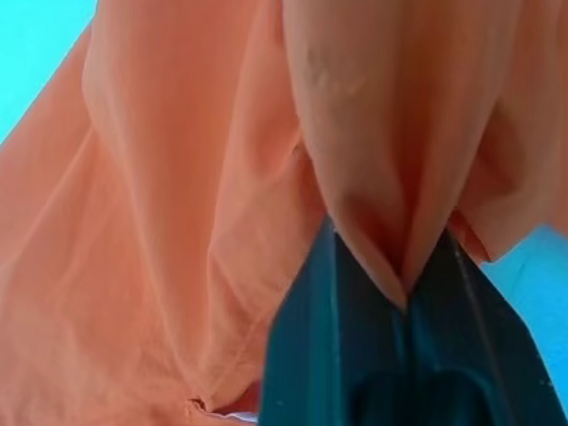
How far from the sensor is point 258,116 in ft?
0.304

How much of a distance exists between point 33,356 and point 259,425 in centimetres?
9.1

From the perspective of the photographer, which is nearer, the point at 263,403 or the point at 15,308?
the point at 263,403

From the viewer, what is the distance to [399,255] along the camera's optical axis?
6.9cm

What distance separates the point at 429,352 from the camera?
0.206ft

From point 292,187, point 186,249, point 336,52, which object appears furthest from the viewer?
point 186,249

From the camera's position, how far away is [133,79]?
118mm

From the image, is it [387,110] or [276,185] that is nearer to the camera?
[387,110]

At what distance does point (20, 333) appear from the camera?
0.446 feet

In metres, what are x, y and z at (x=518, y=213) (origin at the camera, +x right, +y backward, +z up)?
(0.046, -0.109, 0.000)

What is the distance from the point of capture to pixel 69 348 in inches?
5.19

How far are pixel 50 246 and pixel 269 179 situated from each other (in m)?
0.073

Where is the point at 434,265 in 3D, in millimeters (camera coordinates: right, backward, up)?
(18, -67, -6)

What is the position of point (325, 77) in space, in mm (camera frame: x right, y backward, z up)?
(5, -63, 15)

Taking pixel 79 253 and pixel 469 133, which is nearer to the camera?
pixel 469 133

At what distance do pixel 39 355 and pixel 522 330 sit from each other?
11.0 cm

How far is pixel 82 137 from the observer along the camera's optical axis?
0.141 m

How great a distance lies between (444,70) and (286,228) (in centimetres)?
3.4

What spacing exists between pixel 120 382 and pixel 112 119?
2.27 inches

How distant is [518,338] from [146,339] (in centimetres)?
8.4

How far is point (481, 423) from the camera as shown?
6.0cm

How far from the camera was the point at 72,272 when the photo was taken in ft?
0.439

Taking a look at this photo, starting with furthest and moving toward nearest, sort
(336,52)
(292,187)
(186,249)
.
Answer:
(186,249), (292,187), (336,52)
